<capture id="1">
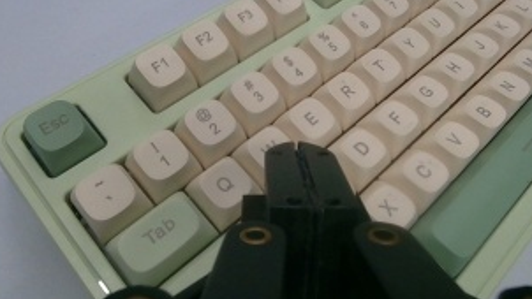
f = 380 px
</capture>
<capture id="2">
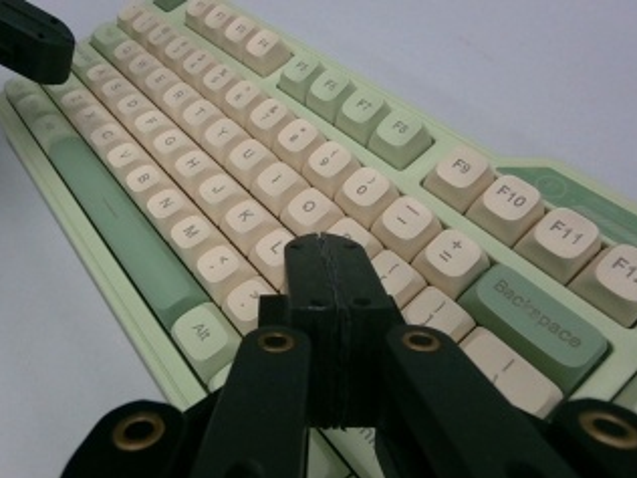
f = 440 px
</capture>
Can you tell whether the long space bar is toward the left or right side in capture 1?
right

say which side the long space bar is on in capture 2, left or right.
left

